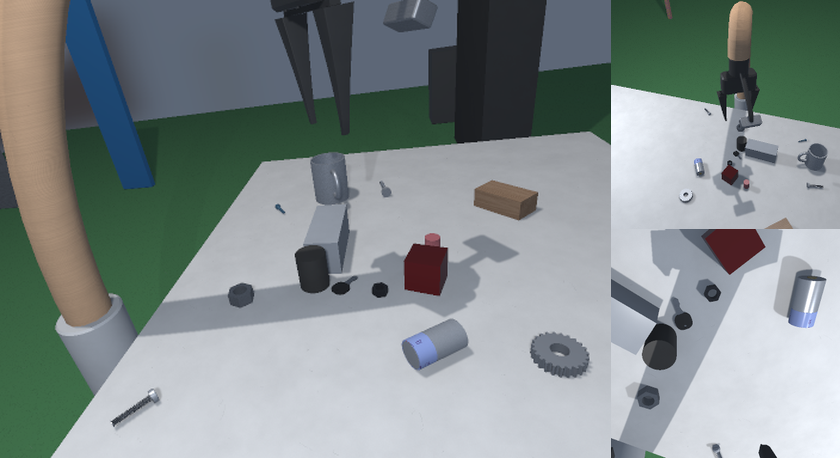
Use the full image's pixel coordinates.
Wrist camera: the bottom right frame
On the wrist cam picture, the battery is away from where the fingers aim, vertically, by 1.7 cm up.
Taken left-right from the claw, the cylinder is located 3.2 cm left.
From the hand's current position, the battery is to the right.
